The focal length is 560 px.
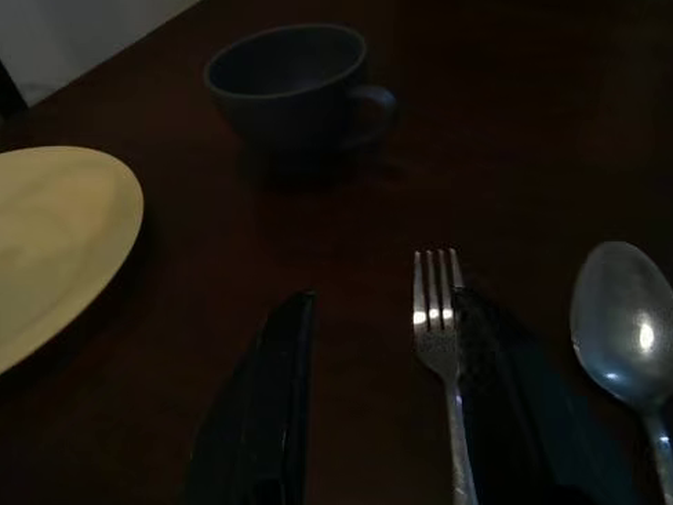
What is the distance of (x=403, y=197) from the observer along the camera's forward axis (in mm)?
287

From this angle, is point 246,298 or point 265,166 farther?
point 265,166

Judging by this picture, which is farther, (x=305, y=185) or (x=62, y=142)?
(x=62, y=142)

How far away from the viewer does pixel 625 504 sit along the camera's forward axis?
0.064 metres

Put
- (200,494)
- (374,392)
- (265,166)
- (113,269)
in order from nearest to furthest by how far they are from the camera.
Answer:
(200,494) < (374,392) < (113,269) < (265,166)

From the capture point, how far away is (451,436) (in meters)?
0.188

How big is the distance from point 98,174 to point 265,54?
126 millimetres

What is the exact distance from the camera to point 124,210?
29.9 cm

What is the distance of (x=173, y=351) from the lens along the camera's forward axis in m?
0.233

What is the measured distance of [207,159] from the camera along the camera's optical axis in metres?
0.348

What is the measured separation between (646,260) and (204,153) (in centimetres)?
25.4

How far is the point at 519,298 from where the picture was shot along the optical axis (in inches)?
8.88

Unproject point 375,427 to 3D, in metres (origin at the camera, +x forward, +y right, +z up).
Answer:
(0.195, 0.014, -0.060)

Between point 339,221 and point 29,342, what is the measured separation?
0.491ft

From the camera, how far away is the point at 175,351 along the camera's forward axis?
0.763 ft

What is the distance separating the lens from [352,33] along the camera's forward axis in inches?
12.24

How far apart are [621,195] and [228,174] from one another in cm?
21.1

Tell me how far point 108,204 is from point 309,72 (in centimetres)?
14.5

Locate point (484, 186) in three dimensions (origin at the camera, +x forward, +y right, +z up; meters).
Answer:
(0.283, 0.075, 0.033)

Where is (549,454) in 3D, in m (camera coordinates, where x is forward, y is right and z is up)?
(0.069, 0.026, -0.025)

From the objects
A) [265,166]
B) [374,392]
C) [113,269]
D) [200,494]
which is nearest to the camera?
[200,494]
